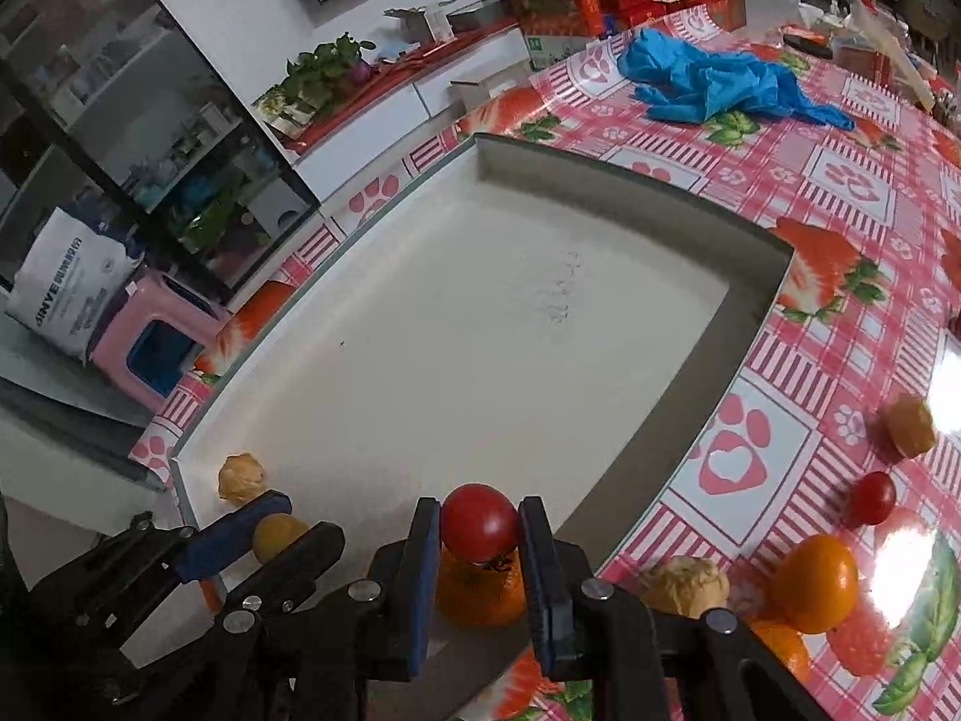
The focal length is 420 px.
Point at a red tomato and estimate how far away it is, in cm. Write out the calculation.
Position in the image: (480, 523)
Edge pixels: (478, 563), (481, 484)
Span in pixels = sqrt((481 - 478)^2 + (563 - 484)^2) = 79 px
Physical span: about 2.2 cm
Distance from the camera = focal length * physical span / span in pixels = 420 * 2.2 / 79 = 11.7 cm
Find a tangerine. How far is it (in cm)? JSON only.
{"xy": [480, 596], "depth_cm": 12.4}
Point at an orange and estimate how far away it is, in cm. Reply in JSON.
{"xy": [808, 578], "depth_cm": 9.4}
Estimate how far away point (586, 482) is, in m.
0.16
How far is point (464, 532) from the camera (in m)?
0.11
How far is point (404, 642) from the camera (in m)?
0.07
